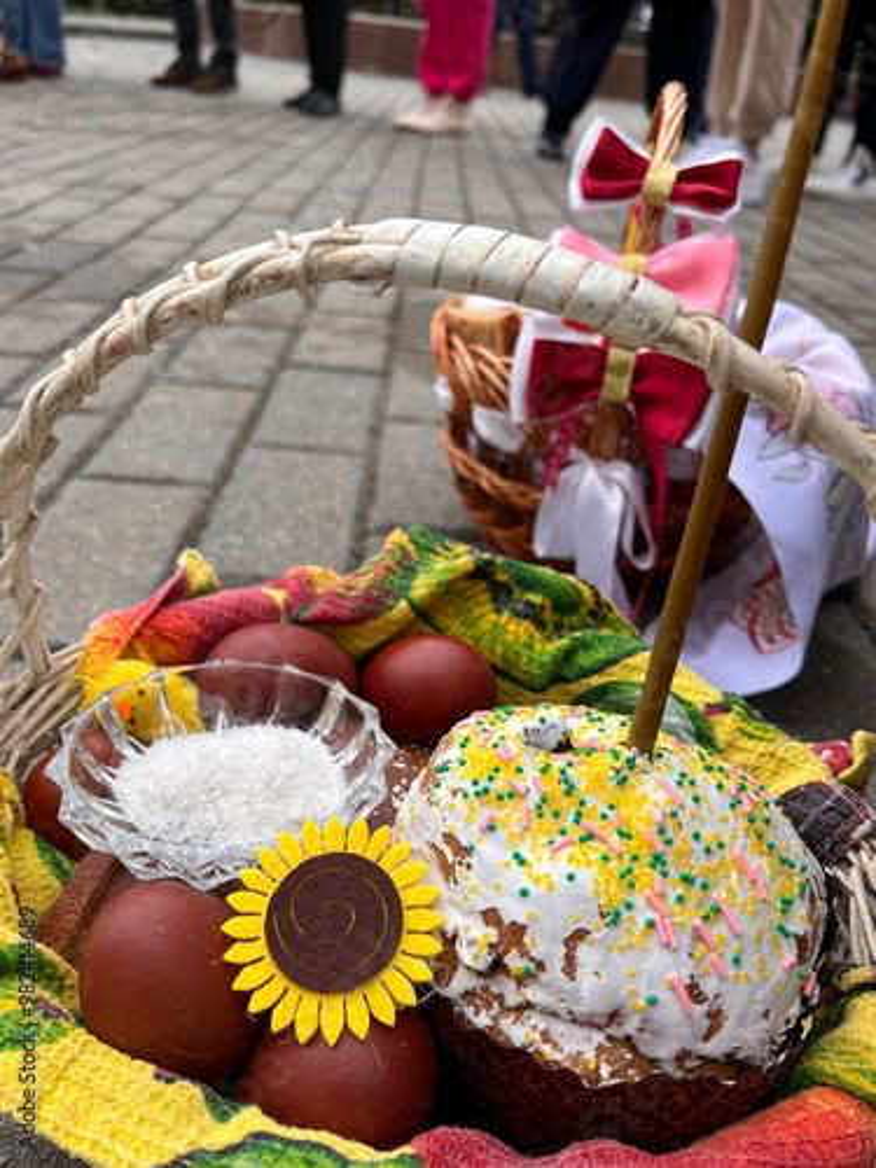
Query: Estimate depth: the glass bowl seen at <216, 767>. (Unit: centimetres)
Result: Maybe 53 cm.
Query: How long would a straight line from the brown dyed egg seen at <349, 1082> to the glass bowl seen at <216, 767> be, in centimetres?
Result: Around 11 cm.
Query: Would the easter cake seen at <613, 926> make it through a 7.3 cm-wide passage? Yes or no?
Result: no
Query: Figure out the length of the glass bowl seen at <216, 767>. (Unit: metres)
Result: I'd put the glass bowl seen at <216, 767> at 0.10 m.
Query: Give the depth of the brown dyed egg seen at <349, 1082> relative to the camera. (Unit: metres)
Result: The camera is 0.45 m from the brown dyed egg seen at <349, 1082>.
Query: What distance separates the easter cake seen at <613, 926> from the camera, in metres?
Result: Roughly 0.46 m.
